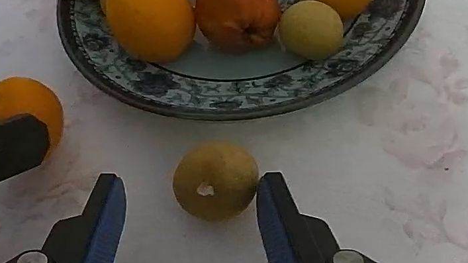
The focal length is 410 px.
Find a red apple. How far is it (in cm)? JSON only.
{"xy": [237, 12], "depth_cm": 14.8}
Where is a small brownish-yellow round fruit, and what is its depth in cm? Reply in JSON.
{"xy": [216, 179], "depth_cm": 12.0}
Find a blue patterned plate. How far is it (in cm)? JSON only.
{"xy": [208, 84], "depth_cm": 16.0}
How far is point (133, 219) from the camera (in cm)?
14.2
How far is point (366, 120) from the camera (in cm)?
14.3
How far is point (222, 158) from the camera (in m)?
0.12
